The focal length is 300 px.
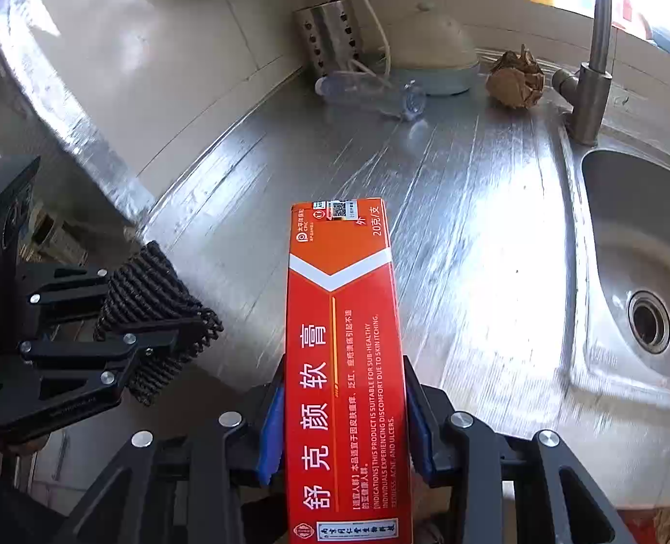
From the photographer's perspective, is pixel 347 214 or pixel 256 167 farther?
pixel 256 167

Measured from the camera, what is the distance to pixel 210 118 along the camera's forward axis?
34.5 centimetres

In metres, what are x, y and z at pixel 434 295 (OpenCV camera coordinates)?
(0.076, 0.018, 0.223)

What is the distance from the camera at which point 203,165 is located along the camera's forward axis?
354 mm

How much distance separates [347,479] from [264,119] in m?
0.475

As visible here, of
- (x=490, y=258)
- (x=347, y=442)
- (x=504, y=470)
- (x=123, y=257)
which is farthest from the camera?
(x=123, y=257)

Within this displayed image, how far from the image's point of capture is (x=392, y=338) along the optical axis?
10.0 centimetres

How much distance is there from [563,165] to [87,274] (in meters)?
0.444

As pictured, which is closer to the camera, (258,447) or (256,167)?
(258,447)

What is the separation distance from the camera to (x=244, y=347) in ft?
0.815

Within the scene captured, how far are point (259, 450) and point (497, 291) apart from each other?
0.206 meters

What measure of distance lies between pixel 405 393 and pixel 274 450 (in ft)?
0.150

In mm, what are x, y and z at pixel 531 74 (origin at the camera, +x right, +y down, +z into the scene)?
(253, -267, 266)

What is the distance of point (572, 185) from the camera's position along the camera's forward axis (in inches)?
9.71

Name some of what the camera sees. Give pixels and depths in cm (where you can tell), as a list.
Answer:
- perforated steel holder (331, 36): 37.1 cm
- steel counter (467, 187): 27.7 cm
- long red ointment box (345, 357): 9.7 cm
- clear plastic bottle (369, 94)
- white domed appliance (433, 51): 32.1 cm
- faucet (593, 94)

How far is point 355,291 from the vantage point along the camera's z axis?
0.354 feet

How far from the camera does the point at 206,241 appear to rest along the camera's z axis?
334mm

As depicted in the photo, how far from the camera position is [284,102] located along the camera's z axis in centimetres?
44.8
